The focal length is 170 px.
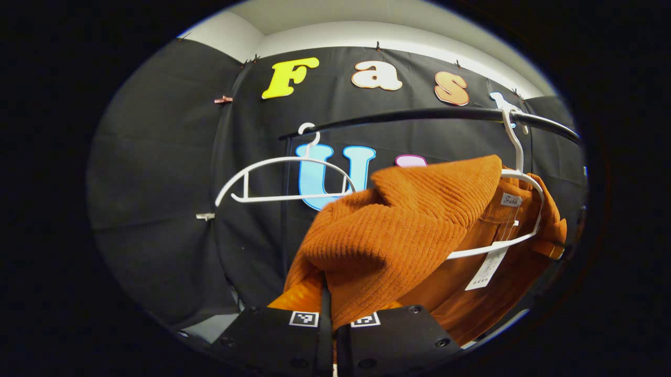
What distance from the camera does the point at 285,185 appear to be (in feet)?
1.54

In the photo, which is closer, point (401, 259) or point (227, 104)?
point (401, 259)

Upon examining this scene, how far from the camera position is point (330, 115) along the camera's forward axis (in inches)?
25.55

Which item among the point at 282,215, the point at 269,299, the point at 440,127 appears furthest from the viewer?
the point at 269,299

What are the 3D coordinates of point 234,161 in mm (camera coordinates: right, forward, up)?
(-539, 769, 179)

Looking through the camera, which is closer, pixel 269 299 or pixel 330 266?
pixel 330 266

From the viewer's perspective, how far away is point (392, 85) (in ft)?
1.92

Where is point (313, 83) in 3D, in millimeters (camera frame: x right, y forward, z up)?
(-105, 653, 589)

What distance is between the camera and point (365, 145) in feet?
2.07

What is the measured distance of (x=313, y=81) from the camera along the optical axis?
65.3cm

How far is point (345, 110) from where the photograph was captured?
0.64 meters

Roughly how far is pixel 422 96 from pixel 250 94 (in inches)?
35.98

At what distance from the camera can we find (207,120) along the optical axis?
2.208 ft

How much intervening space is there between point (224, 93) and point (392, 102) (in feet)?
3.30

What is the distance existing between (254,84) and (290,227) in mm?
957

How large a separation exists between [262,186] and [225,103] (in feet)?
2.29

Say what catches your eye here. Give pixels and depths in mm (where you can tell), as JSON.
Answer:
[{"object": "orange knit sweater", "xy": [398, 220]}, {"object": "black rail", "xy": [419, 114], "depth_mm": 174}]

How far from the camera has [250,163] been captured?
2.447 feet
